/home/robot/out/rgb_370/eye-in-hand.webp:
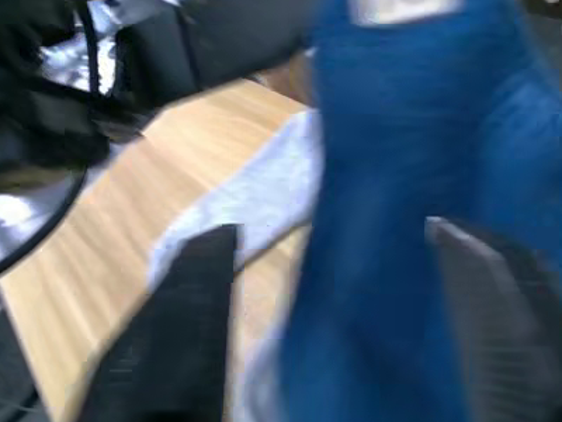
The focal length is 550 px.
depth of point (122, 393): 65 millimetres
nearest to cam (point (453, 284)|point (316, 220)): Point (453, 284)
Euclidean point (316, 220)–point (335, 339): 27 millimetres
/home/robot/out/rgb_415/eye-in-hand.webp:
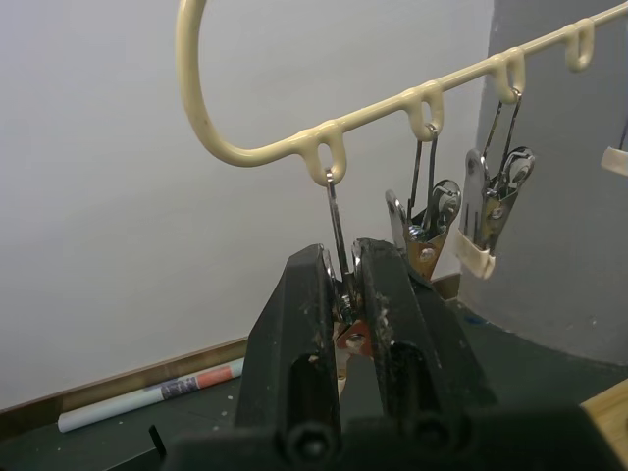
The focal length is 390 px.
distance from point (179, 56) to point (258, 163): 39 millimetres
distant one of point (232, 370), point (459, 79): Point (232, 370)
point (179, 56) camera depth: 116 millimetres
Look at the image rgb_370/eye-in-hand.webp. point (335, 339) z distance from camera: 123 millimetres
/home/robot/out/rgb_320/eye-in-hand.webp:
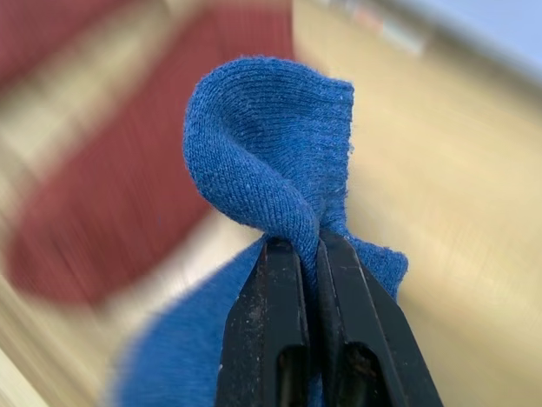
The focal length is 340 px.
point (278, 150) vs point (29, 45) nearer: Point (278, 150)
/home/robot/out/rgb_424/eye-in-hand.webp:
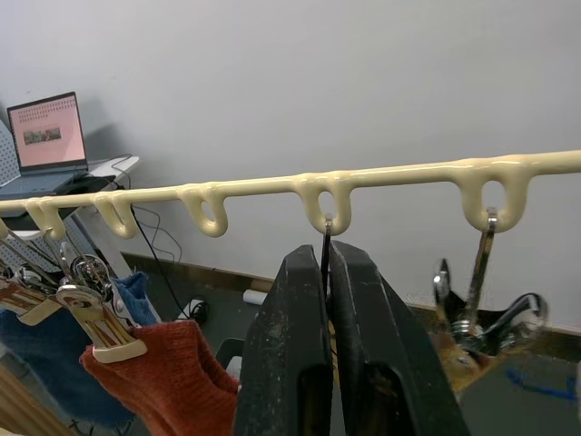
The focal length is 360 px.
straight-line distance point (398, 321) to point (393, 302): 5 millimetres
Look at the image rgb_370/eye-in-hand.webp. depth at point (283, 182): 415 millimetres
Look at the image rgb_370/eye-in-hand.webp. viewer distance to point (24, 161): 120 millimetres
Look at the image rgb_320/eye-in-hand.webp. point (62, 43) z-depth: 284 millimetres
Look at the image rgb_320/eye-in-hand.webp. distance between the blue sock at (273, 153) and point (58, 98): 257 millimetres
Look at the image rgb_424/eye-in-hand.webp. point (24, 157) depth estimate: 1103 millimetres
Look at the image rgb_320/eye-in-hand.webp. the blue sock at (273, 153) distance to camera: 108 millimetres
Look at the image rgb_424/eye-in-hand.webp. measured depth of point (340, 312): 76 millimetres
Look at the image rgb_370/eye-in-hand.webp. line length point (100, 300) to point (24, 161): 349 millimetres
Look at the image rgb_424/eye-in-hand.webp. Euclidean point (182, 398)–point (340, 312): 127 millimetres
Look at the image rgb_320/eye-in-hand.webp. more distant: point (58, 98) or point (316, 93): Point (58, 98)
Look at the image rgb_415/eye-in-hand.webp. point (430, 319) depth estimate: 71 millimetres
